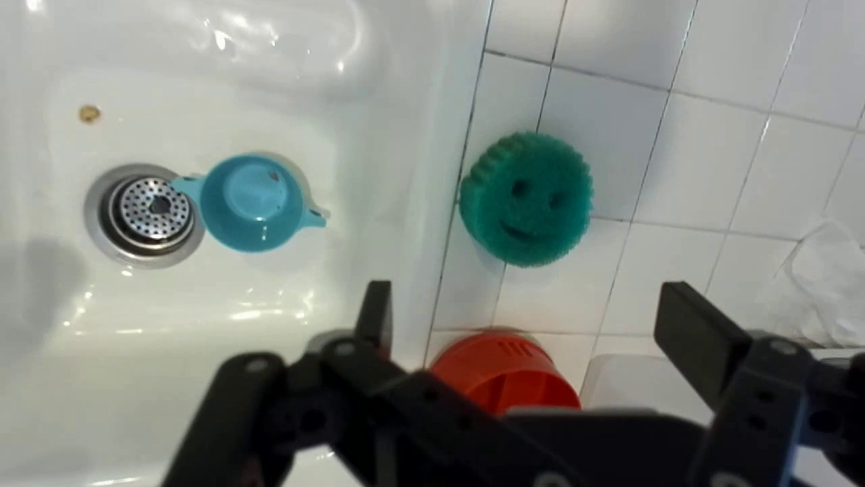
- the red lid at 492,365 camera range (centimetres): 37
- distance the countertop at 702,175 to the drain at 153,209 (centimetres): 53
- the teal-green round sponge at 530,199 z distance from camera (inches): 14
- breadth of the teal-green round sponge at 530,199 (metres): 0.10
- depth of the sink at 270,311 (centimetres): 58
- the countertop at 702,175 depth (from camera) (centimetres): 43
